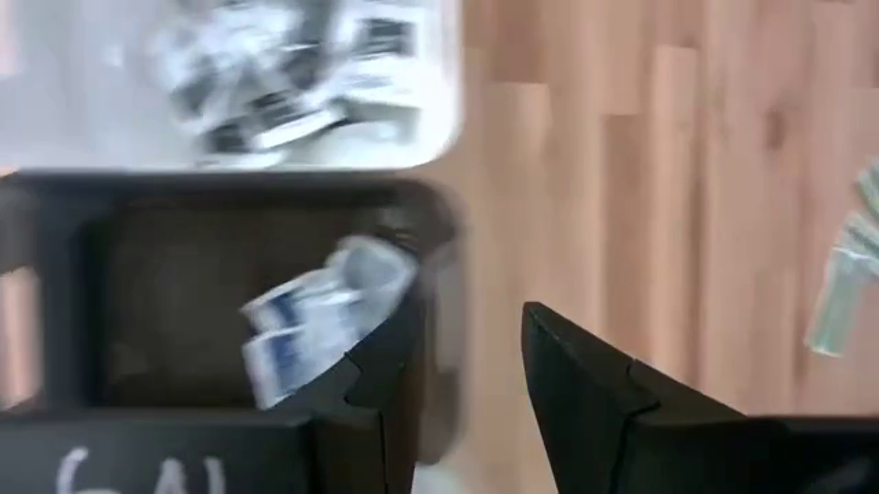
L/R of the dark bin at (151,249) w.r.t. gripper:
Left
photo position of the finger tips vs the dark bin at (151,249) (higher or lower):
Lower
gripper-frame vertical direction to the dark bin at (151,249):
Down
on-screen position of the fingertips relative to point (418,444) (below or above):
Above
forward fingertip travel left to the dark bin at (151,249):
135 millimetres
